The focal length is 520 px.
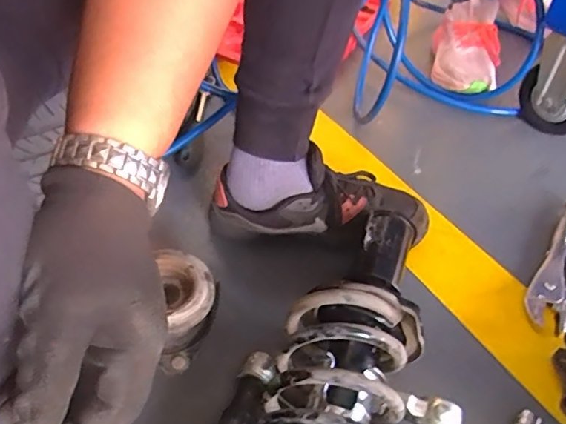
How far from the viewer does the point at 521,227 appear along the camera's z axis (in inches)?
28.33

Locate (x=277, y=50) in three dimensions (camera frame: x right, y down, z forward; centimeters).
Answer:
(-0.5, -15.8, 50.5)

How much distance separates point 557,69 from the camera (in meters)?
0.780

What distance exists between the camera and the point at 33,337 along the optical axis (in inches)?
8.85

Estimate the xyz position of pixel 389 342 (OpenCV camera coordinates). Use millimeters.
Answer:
(96, 117, 463)

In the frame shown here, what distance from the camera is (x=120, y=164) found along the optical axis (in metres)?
0.271

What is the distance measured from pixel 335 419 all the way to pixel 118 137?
268mm

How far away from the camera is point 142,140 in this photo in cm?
28.1

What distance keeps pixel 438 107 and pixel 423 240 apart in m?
0.310

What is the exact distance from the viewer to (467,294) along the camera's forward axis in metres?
0.629

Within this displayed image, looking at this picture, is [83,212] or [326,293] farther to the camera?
[326,293]

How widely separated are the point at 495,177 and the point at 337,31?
1.349ft

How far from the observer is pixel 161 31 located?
0.951 feet

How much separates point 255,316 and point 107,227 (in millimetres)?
367

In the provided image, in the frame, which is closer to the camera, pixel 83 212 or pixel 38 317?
pixel 38 317

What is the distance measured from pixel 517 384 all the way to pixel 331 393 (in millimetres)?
233

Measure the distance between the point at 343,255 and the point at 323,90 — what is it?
0.666 ft

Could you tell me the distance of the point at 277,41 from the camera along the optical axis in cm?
50.0

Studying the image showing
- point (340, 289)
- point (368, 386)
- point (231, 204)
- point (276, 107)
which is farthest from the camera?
point (231, 204)

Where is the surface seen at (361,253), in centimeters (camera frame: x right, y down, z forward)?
(9.4, 5.0, 62.2)

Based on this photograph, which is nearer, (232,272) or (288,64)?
(288,64)

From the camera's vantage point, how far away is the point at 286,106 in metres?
0.537

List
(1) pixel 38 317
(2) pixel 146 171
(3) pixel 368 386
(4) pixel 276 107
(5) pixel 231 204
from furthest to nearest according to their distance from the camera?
(5) pixel 231 204 > (4) pixel 276 107 > (3) pixel 368 386 > (2) pixel 146 171 > (1) pixel 38 317
